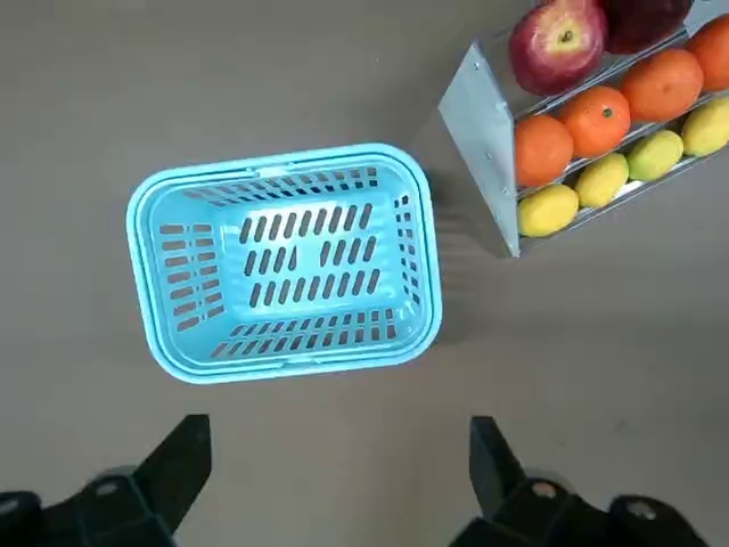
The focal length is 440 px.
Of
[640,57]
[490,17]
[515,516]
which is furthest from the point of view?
[490,17]

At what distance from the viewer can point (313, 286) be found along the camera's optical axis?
64.7 cm

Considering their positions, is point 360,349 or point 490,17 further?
point 490,17

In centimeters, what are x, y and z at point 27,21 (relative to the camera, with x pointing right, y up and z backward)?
(-47.2, 36.1, -61.4)

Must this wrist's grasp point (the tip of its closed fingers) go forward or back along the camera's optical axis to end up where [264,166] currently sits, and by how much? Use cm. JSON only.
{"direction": "forward", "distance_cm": 30.1}

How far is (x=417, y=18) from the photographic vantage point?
601mm

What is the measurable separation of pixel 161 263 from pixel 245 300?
177mm

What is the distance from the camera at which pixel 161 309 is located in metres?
0.481

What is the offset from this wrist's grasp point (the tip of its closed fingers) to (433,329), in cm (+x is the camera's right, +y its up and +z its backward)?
(7.9, -0.2, -31.4)

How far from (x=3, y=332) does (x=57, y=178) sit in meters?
0.251

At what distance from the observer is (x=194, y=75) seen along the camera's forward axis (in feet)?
2.024

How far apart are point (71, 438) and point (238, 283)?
368 mm

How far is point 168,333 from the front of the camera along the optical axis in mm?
487

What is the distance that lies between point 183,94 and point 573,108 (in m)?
0.508

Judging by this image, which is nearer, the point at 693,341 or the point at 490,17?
the point at 490,17

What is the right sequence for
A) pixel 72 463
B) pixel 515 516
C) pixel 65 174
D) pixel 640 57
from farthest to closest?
pixel 72 463 → pixel 65 174 → pixel 640 57 → pixel 515 516

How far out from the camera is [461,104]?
1.669ft

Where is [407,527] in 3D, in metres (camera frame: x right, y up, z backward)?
(0.064, -0.389, -0.690)

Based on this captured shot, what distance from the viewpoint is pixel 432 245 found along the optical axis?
1.500ft

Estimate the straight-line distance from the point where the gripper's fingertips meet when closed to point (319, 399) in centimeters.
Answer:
53.2

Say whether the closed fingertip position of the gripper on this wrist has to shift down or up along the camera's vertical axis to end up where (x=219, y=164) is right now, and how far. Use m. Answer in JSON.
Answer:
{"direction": "up", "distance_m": 0.169}

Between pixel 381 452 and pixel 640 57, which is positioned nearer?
pixel 640 57

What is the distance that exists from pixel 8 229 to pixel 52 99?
202mm

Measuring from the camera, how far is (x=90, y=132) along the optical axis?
62.9 cm

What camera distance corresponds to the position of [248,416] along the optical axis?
0.674 m

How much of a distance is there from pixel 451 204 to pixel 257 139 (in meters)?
0.290

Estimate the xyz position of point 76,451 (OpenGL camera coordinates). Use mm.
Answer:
(-455, -270, -688)
